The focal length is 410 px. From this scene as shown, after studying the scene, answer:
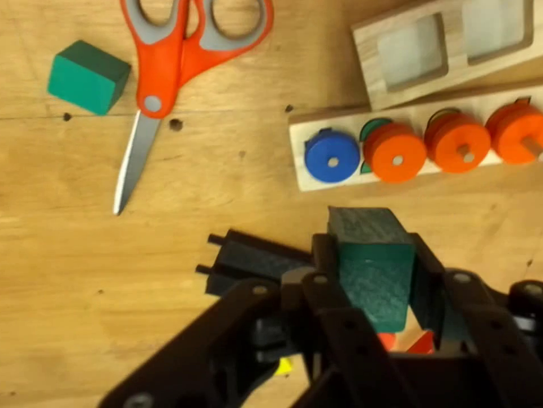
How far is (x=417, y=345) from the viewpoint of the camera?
0.40 metres

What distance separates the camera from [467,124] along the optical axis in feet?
0.79

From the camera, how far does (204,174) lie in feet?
0.98

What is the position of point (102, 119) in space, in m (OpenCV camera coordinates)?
(-0.110, -0.055, 0.276)

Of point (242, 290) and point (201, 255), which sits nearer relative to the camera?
point (242, 290)

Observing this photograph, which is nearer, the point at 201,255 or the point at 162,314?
the point at 201,255

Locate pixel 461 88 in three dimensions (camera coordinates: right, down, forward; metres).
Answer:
(0.121, -0.073, 0.259)

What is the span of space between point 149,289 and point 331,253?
0.839ft

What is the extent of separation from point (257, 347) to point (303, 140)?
178 millimetres

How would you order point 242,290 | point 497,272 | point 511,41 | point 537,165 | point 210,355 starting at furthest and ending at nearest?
point 497,272, point 537,165, point 511,41, point 242,290, point 210,355

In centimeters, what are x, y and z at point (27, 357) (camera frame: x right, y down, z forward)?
(-23.5, 14.8, 41.3)

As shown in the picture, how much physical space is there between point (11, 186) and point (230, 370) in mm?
272

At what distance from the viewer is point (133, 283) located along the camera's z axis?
0.36m

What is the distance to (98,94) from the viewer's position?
23.4 centimetres

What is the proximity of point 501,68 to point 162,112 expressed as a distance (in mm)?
214

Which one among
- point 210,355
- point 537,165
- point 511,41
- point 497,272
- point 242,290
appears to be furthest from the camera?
point 497,272

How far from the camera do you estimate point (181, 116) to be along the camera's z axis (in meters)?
0.28

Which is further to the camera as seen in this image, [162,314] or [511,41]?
[162,314]

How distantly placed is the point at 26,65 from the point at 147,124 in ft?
0.25

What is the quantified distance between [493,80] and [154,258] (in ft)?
0.92

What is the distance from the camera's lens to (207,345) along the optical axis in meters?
0.10

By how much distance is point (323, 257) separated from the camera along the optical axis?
0.477 feet

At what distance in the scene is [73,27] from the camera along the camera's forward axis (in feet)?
0.80
